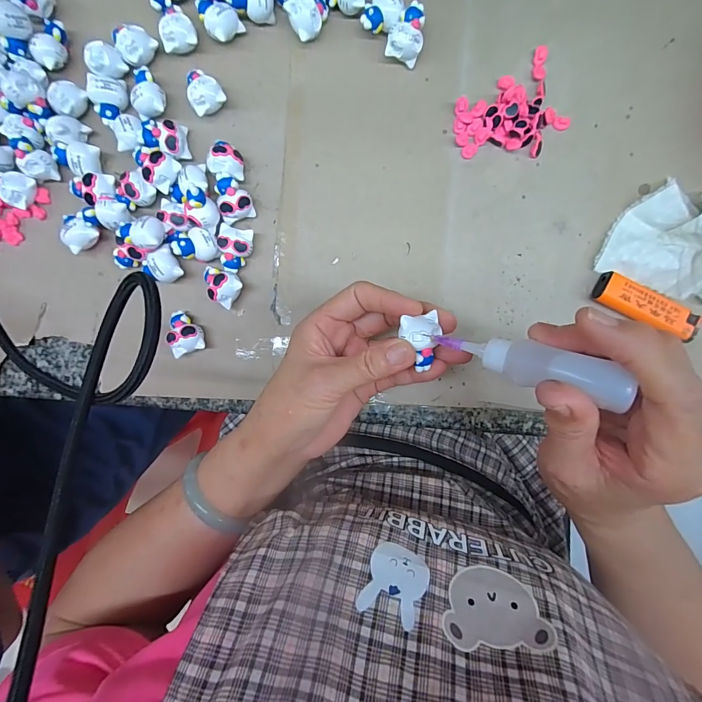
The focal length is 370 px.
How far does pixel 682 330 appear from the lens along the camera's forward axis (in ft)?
0.92

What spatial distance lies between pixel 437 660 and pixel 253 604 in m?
0.09

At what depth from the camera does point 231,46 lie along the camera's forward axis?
0.29m

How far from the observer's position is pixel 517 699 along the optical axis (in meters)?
0.15

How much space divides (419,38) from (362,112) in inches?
2.40

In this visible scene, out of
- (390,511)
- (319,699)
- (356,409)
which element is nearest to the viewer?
(319,699)

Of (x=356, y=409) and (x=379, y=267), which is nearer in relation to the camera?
(x=356, y=409)

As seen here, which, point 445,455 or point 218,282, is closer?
point 218,282

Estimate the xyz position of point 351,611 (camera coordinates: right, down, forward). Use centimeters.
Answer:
(0.0, 13.2, 18.7)

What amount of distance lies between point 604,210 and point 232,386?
327 mm

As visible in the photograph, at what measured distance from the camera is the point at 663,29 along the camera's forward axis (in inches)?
11.05

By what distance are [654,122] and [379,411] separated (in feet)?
1.01

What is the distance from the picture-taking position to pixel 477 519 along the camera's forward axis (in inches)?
10.89

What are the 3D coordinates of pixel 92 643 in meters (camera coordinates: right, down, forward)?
(-0.144, 0.163, 0.204)

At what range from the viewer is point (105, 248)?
29.5 cm

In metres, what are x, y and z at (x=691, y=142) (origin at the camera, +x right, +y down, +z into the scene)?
(0.264, -0.161, 0.285)

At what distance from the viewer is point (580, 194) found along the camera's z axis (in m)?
0.29

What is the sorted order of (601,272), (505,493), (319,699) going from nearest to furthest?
(319,699)
(601,272)
(505,493)

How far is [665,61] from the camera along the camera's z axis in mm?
282

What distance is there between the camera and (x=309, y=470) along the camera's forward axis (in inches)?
13.01

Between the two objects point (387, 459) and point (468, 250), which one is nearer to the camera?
point (468, 250)

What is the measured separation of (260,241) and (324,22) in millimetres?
169

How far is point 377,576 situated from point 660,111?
388 mm
